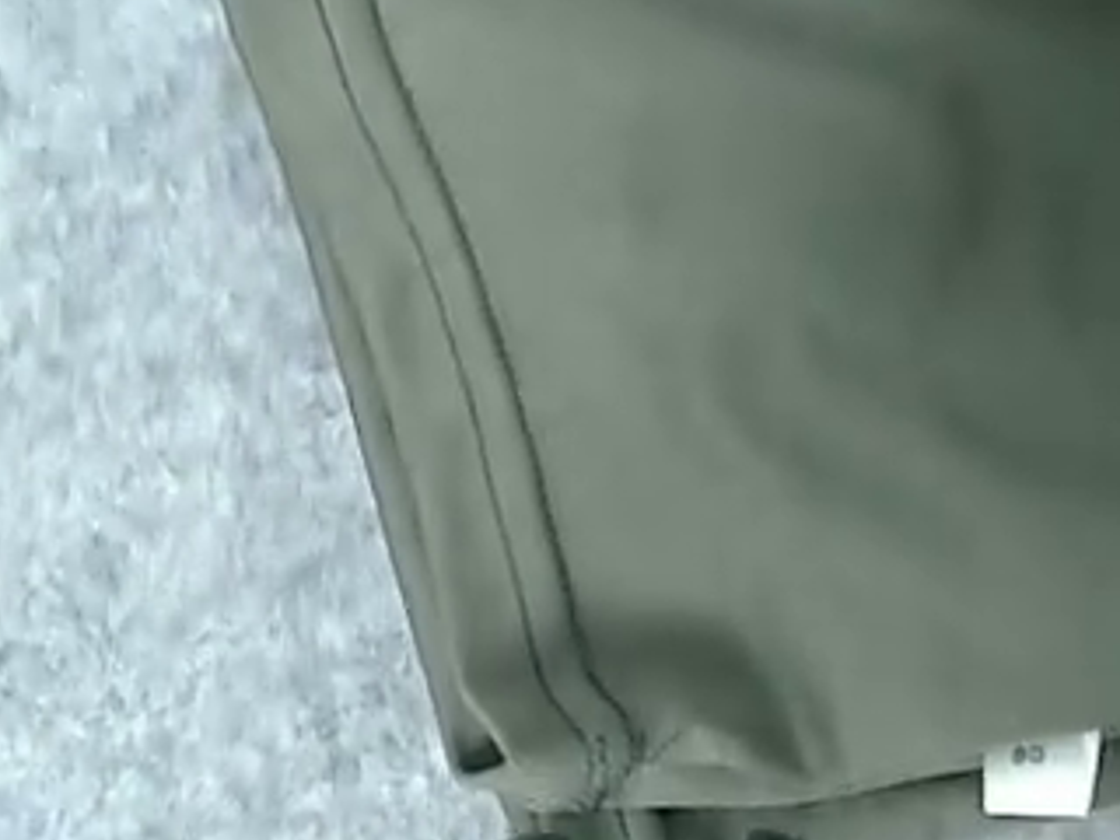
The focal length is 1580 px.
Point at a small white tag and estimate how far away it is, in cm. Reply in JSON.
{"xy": [1041, 775], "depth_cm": 23.3}
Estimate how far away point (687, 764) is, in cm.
23.6
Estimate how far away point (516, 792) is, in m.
0.237
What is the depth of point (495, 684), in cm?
23.4
